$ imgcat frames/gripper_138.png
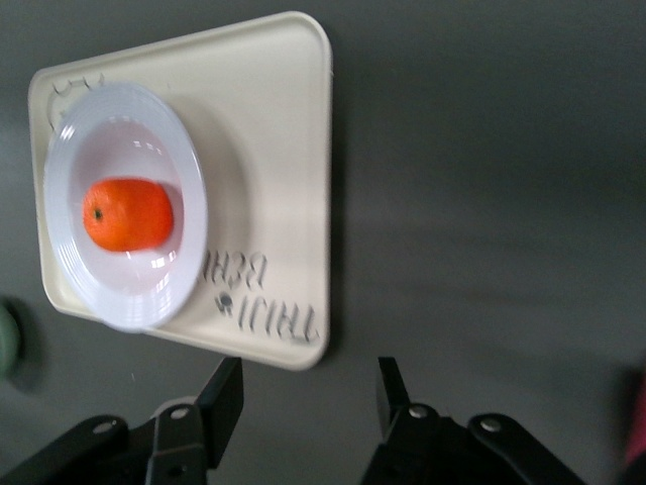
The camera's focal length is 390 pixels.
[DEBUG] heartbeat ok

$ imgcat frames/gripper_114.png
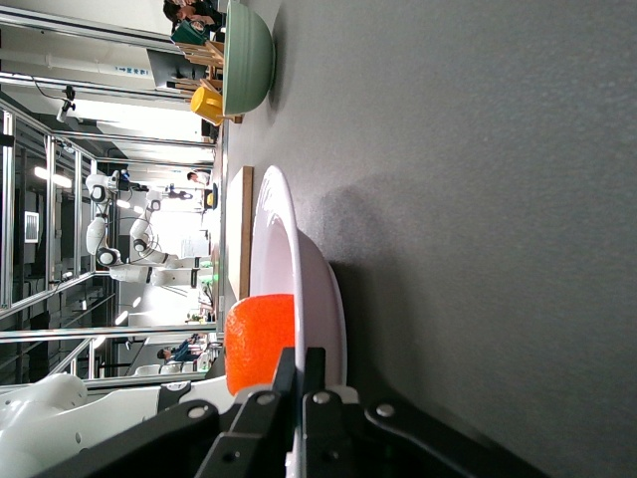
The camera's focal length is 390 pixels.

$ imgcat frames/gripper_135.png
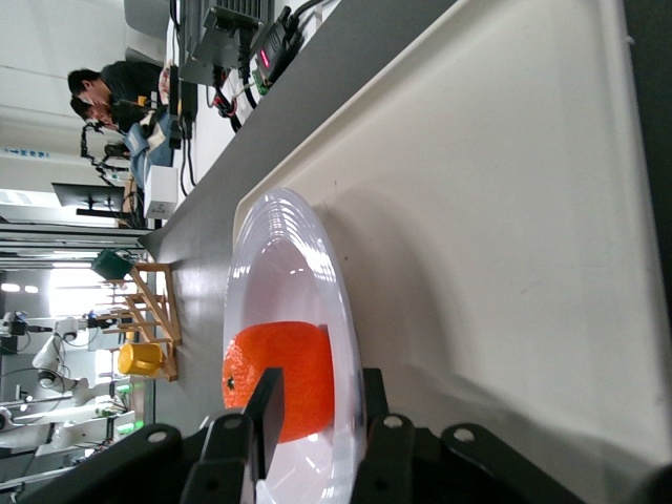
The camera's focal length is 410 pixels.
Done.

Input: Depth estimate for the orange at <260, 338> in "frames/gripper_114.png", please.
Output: From the lens, the orange at <260, 338> in "frames/gripper_114.png" is about 7.7 inches away.
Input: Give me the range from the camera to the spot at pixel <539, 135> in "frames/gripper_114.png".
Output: Relative to the camera, the spot at pixel <539, 135> in "frames/gripper_114.png" sits at a depth of 3.6 inches.
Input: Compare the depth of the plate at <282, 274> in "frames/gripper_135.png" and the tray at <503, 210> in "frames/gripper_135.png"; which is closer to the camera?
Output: In the comparison between the plate at <282, 274> in "frames/gripper_135.png" and the tray at <503, 210> in "frames/gripper_135.png", the closer to the camera is the tray.
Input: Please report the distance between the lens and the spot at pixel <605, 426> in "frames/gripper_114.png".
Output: The camera is separated from the spot at pixel <605, 426> in "frames/gripper_114.png" by 3.0 inches.
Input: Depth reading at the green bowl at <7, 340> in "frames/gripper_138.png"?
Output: The z-distance from the camera to the green bowl at <7, 340> in "frames/gripper_138.png" is 19.2 inches.
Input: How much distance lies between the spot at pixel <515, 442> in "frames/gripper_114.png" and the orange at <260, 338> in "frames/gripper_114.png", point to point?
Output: Between the spot at pixel <515, 442> in "frames/gripper_114.png" and the orange at <260, 338> in "frames/gripper_114.png", the distance is 5.0 inches.
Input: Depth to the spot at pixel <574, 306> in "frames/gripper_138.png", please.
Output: Relative to the camera, the spot at pixel <574, 306> in "frames/gripper_138.png" sits at a depth of 9.1 inches.
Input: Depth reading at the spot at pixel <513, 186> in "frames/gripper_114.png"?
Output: Seen from the camera, the spot at pixel <513, 186> in "frames/gripper_114.png" lies at a depth of 3.9 inches.
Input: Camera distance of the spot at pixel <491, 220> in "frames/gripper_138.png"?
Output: The camera depth at the spot at pixel <491, 220> in "frames/gripper_138.png" is 9.8 inches.
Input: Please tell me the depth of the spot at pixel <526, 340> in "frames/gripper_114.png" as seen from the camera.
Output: In camera coordinates, the spot at pixel <526, 340> in "frames/gripper_114.png" has a depth of 3.7 inches.
